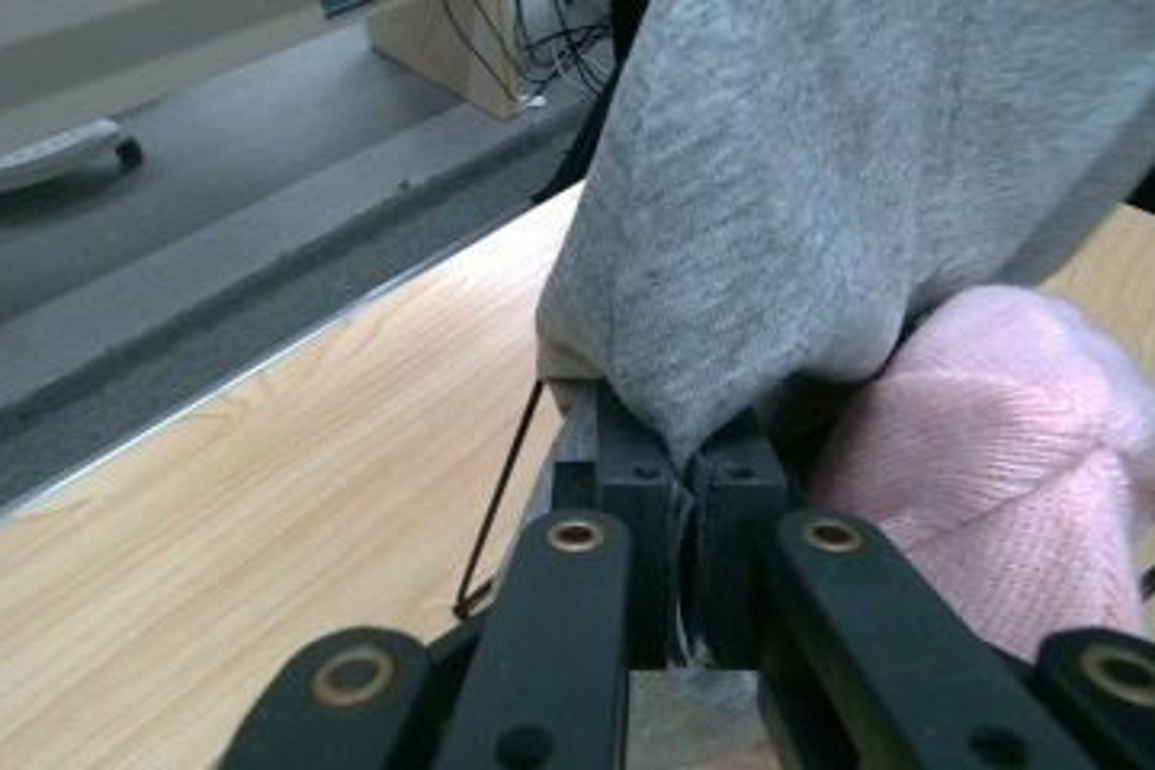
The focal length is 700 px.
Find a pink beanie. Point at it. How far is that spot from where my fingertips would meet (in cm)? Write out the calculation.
Where the fingertips would meet: pixel (650, 431), depth: about 11.4 cm
Pink beanie: pixel (1009, 457), depth: about 9.4 cm
Forward = object depth - fingertip depth = 9.4 - 11.4 = -2.0 cm
Right of the fingertips: about 4.7 cm
Down from the fingertips: about 0.2 cm
Distance = sqrt(forward^2 + right^2 + down^2) = sqrt((-2.0)^2 + 4.7^2 + 0.2^2) = 5.1 cm
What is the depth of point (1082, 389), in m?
0.091
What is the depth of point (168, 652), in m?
0.283
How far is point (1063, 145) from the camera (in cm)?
14.2
